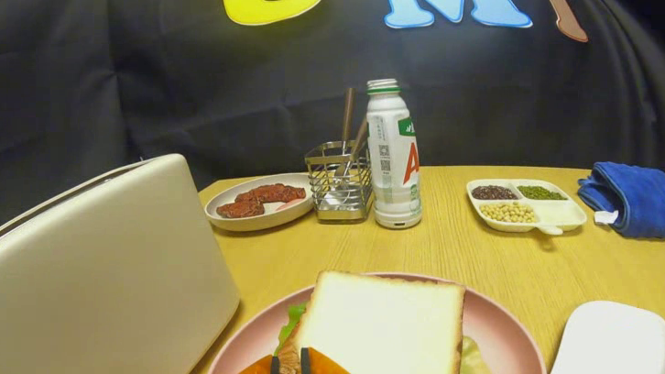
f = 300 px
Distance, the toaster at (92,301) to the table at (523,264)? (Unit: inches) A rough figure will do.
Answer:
15 in
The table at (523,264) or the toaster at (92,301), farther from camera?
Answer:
The table
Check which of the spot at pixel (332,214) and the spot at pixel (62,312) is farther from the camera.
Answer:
The spot at pixel (332,214)
